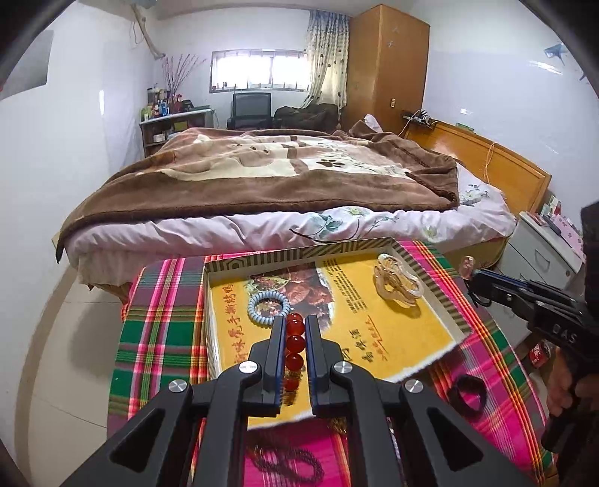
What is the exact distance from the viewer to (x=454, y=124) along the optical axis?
130.1 centimetres

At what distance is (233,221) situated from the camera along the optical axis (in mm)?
557

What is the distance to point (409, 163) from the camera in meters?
1.240

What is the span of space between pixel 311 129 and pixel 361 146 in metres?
0.761

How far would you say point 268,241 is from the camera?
554 mm

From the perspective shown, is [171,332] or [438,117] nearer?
[171,332]

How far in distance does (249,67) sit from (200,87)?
0.606 meters

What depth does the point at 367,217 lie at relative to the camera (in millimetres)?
615

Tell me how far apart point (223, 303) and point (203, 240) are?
0.282 metres

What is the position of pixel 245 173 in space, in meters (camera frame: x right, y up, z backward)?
(-0.194, 0.336, -0.811)

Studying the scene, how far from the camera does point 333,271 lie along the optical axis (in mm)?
364

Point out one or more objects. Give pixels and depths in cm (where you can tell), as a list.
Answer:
- yellow tray (407,333): 27.8 cm
- red bead bracelet (294,343)
- black ring (467,393)
- clear chain bracelet (396,284)
- pale blue coil bracelet (268,307)
- bed (261,187): 71.8 cm

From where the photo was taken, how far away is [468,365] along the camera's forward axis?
0.767 ft

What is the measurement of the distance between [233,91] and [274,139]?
1.363 meters

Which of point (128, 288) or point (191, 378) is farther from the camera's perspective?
point (128, 288)

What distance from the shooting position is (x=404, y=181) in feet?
3.191

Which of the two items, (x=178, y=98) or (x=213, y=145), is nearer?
(x=213, y=145)

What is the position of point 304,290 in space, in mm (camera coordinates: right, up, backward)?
(10, -41, -326)
